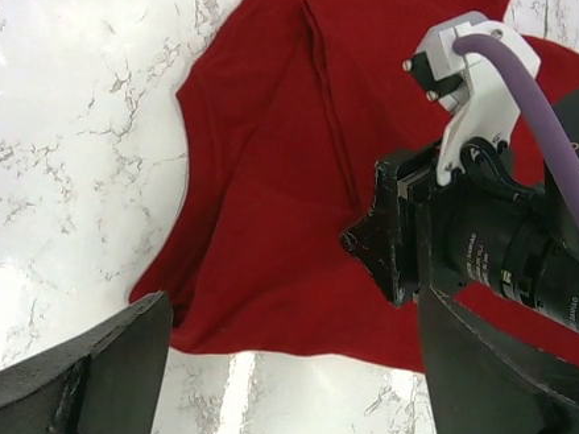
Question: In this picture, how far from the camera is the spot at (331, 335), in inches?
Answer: 14.7 inches.

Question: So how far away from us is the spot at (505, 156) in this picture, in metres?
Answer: 0.283 metres.

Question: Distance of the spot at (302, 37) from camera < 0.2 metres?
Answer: No.

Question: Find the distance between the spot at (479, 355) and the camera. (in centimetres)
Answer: 9.8 centimetres.

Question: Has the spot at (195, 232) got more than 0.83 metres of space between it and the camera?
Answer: No.

